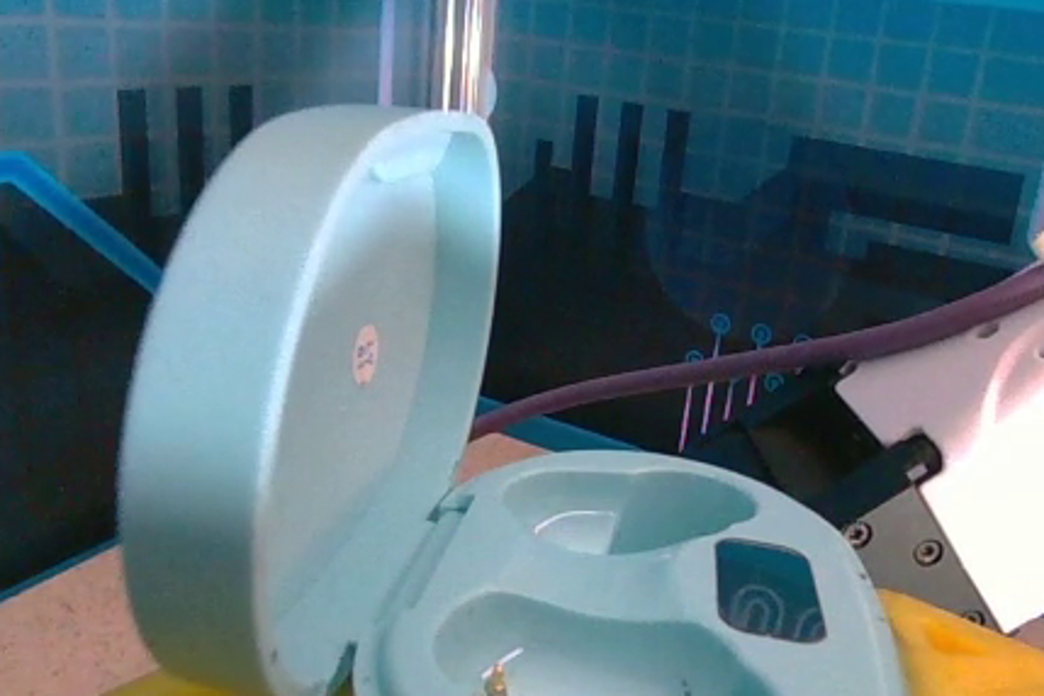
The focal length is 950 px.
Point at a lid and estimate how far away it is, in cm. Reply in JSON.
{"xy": [332, 495], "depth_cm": 7.7}
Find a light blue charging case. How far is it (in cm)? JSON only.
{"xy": [616, 660], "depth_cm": 7.0}
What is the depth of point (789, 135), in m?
0.74
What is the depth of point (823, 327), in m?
0.76
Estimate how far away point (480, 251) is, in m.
0.09
